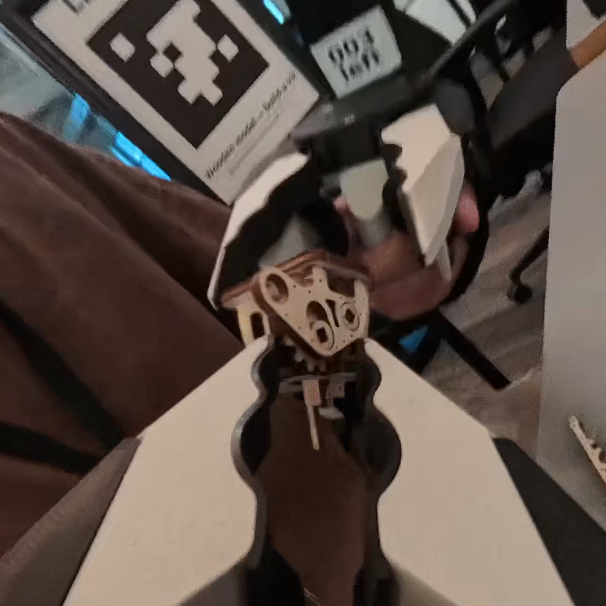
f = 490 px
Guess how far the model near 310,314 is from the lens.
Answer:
Approximately 13.6 cm.
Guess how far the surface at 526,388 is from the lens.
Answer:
Approximately 37.4 cm.
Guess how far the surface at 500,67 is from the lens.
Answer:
Approximately 181.4 cm.
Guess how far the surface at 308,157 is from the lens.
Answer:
Approximately 23.8 cm.
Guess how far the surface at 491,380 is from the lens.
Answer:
Approximately 77.8 cm.
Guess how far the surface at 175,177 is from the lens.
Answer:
Approximately 61.2 cm.
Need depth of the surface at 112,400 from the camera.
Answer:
Approximately 32.8 cm.
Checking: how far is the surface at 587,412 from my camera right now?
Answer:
Approximately 25.8 cm.
